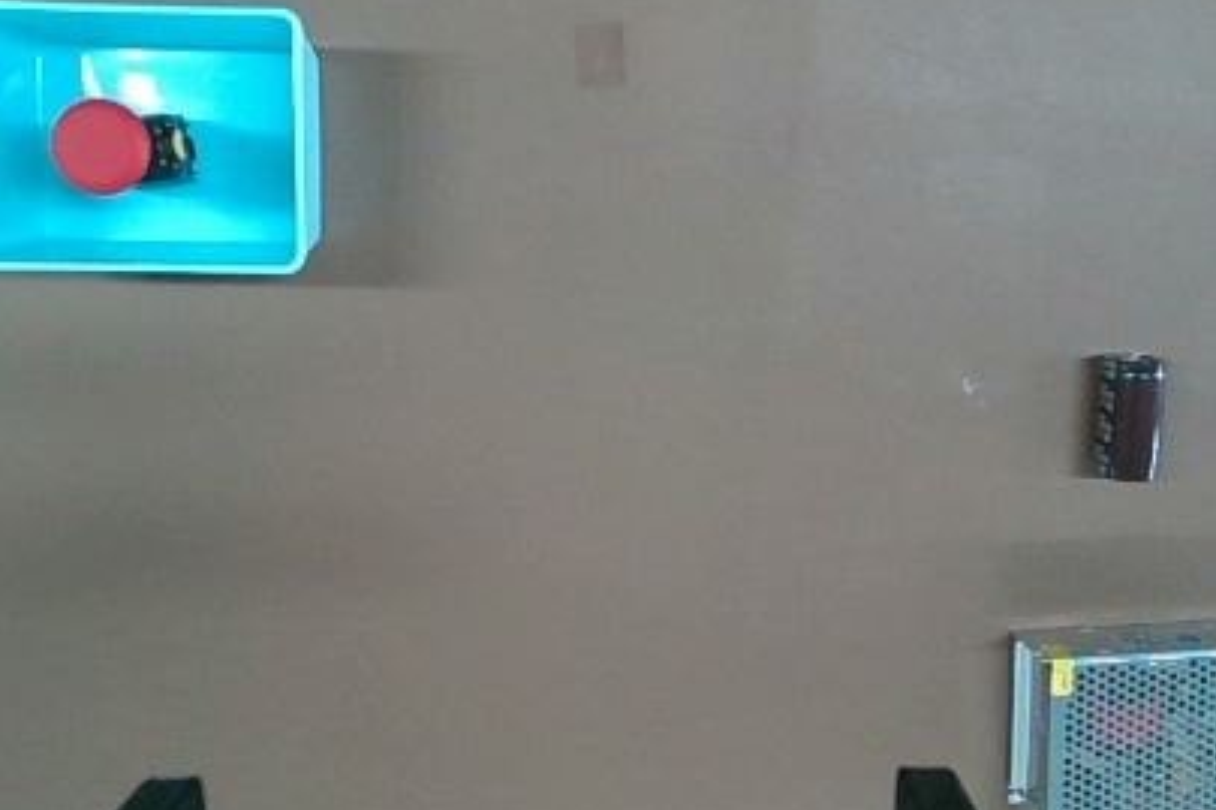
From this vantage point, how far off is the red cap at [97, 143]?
46.4 cm.

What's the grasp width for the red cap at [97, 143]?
3.9 cm.

